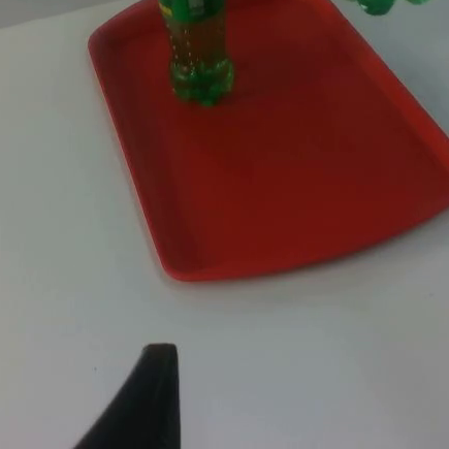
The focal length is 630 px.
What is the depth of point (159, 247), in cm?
48.1
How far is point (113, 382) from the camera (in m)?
0.430
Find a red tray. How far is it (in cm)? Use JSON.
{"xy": [320, 160], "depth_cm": 53.8}
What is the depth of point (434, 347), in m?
0.425
